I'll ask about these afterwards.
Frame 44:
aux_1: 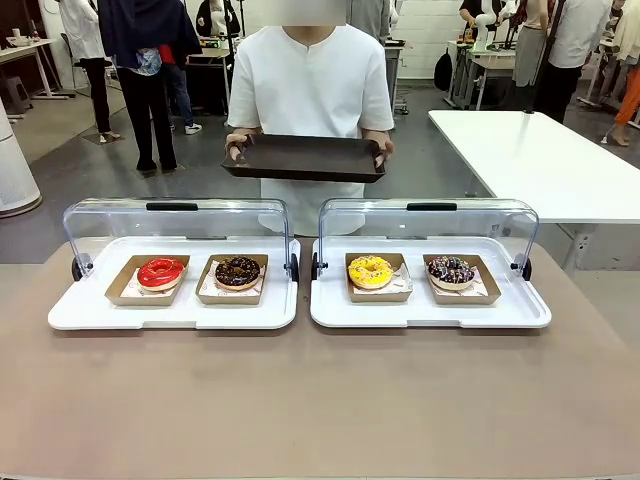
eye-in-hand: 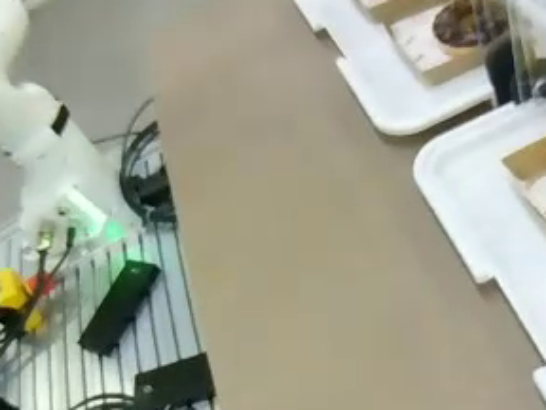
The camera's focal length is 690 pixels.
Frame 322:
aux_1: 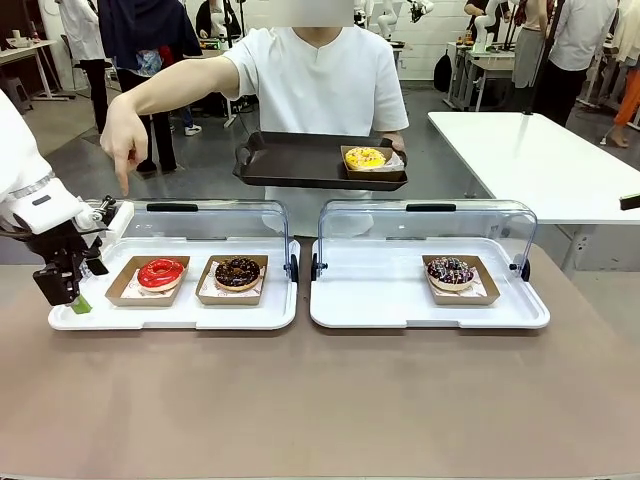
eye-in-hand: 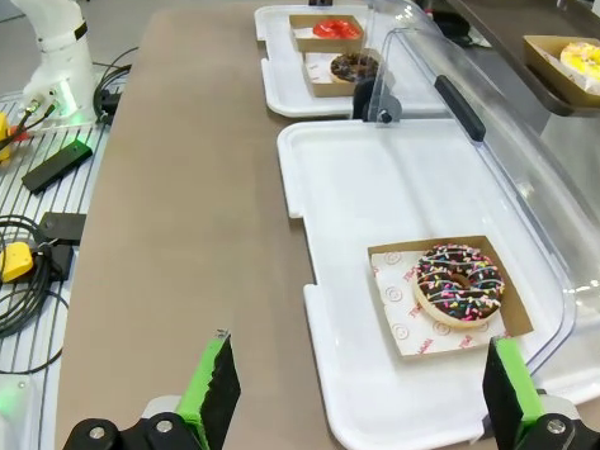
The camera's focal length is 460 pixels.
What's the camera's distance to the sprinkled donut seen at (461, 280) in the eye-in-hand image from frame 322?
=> Around 433 millimetres.
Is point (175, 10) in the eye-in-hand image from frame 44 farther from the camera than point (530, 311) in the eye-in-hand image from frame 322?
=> Yes.
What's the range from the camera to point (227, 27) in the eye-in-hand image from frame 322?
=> Around 941 millimetres.
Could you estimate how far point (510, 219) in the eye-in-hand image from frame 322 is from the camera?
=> Around 540 millimetres.
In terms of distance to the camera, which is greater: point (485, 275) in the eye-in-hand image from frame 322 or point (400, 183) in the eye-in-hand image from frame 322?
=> Point (400, 183) in the eye-in-hand image from frame 322.
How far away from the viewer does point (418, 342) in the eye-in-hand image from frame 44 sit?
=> Around 558 millimetres.
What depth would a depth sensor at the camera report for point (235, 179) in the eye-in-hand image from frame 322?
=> Around 594 millimetres.
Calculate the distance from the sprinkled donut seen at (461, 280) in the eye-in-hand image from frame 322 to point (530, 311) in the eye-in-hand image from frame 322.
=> Around 92 millimetres.
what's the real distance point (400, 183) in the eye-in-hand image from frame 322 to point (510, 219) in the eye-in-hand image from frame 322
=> Around 151 millimetres.
